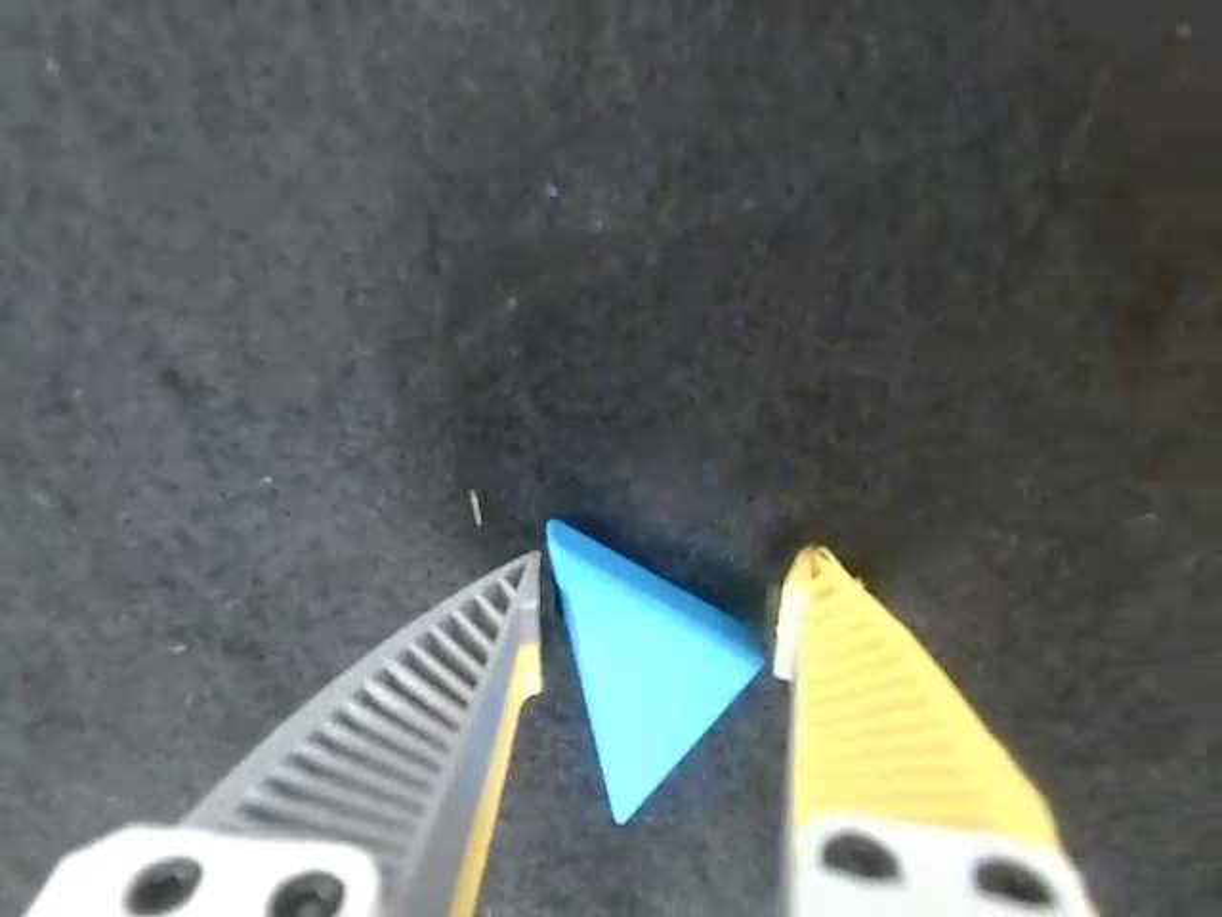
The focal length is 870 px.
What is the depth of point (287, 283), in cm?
9.8
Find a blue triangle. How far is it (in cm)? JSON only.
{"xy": [648, 677], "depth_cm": 11.2}
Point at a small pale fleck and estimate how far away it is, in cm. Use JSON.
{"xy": [474, 503], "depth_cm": 11.0}
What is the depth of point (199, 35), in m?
0.088
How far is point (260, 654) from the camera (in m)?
0.119
